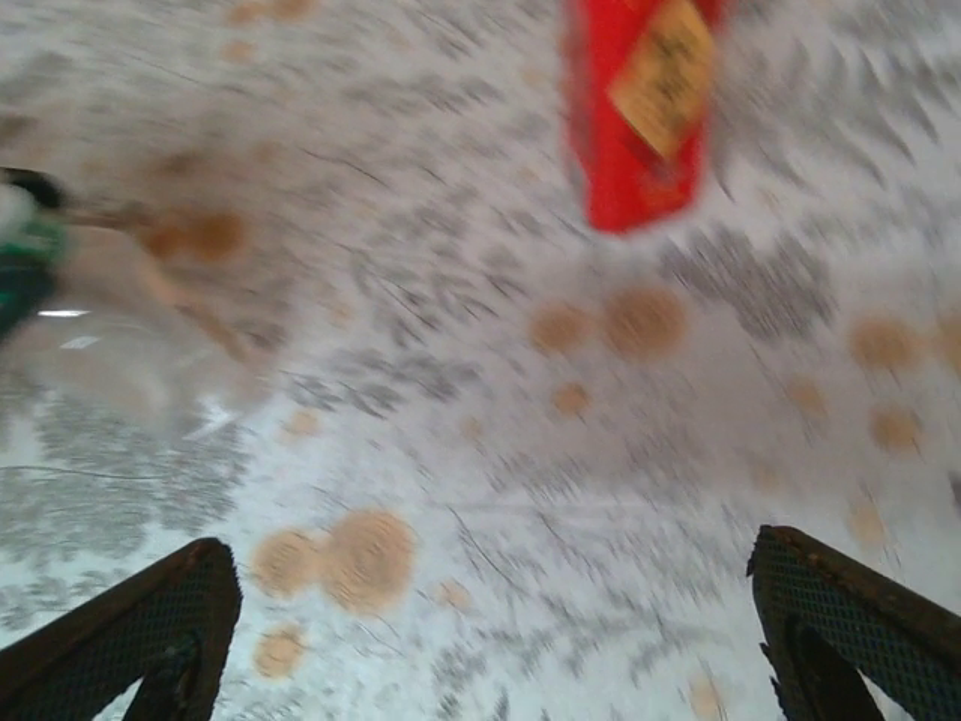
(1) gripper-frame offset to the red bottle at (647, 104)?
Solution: Right 6.0 centimetres, up 6.1 centimetres, forward 17.1 centimetres
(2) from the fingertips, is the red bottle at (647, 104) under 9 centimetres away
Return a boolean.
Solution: False
